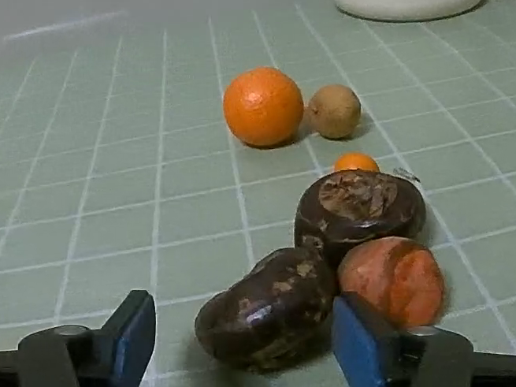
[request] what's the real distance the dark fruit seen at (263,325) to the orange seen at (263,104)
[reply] 5.6 inches
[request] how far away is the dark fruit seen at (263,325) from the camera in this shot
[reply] 6.1 inches
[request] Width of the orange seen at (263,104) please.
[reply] 1.5 inches
